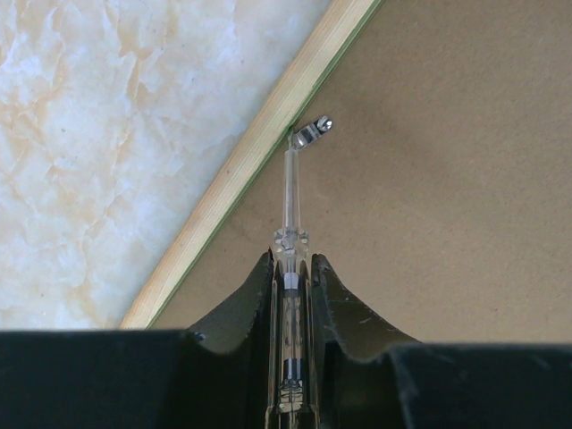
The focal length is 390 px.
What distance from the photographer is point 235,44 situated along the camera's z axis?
19.2 centimetres

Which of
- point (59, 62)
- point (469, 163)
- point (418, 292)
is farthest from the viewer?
point (59, 62)

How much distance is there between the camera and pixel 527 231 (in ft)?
0.557

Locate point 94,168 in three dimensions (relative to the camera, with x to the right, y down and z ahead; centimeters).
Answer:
(-11.5, -2.8, 23.3)

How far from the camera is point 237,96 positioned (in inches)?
7.83

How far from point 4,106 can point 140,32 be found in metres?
0.107

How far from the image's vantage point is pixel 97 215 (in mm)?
243

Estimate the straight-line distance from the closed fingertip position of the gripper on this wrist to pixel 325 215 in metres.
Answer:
0.050

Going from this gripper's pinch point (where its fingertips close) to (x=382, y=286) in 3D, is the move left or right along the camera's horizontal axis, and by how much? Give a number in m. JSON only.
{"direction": "right", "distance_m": 0.045}

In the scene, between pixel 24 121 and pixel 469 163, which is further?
pixel 24 121

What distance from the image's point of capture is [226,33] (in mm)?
192

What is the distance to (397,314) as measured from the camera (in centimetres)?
19.7

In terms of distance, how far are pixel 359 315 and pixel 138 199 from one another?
0.181m

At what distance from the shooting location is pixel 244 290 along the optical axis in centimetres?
10.7

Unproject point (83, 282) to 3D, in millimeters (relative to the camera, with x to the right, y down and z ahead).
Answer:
(-136, 46, 261)

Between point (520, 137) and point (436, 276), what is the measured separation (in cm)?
7.3

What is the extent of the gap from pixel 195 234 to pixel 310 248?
0.061 meters

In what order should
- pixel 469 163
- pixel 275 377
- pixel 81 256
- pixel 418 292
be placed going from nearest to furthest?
pixel 275 377 → pixel 469 163 → pixel 418 292 → pixel 81 256

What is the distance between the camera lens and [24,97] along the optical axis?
232 millimetres

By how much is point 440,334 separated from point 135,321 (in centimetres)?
17.6

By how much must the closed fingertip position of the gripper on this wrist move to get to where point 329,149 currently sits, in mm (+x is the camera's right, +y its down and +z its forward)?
(17, -50, 34)

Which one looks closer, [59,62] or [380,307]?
[380,307]

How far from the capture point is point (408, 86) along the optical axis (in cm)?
16.7

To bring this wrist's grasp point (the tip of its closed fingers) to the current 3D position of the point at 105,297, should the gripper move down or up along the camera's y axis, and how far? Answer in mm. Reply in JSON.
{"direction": "down", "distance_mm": 36}

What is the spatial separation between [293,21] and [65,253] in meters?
0.204

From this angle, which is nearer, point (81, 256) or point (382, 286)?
point (382, 286)

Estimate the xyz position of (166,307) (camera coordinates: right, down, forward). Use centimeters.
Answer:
(-7.2, 5.6, 23.5)
